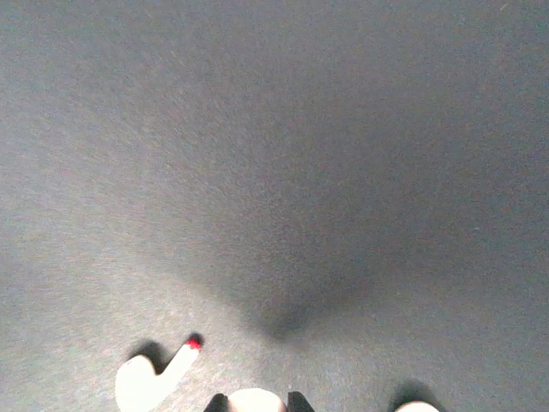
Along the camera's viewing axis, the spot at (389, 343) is 0.135 meters out.
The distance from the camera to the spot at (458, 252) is 0.135 meters.
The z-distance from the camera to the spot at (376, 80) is 0.132 meters.
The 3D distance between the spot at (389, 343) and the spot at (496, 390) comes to 0.041 meters.
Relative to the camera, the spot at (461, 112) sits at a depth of 0.133 meters.
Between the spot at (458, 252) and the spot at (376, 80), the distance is 0.067 meters.
